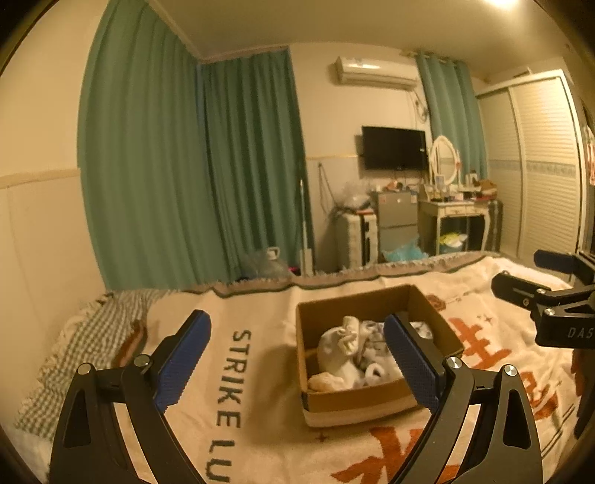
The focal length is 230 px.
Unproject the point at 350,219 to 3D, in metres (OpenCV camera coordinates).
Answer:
(0.440, -0.245, 1.778)

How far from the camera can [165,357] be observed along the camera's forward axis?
7.2 centimetres

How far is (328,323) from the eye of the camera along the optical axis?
395mm

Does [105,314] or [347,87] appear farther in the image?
[347,87]

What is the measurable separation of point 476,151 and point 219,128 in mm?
2870

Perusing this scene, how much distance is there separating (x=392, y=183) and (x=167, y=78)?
2113 mm

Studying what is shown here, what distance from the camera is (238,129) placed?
1.990 meters

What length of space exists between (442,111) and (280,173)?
195.9 cm

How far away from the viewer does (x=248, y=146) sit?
2.027 meters

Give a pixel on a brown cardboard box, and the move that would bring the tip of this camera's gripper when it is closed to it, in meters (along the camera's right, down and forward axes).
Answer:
(357,404), offset (0.074, 0.145, 0.087)

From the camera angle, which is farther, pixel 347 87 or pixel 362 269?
pixel 347 87

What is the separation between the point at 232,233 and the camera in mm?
2243

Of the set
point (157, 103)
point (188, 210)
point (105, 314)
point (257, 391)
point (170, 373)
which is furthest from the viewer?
point (188, 210)

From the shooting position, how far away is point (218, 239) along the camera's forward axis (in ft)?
7.150

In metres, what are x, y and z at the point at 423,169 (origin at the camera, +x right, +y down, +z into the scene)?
(1.324, -0.833, 1.990)

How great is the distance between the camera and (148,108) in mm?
948

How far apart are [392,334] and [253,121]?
7.628 ft

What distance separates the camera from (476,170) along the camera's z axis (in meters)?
1.944

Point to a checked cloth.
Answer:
(85,335)
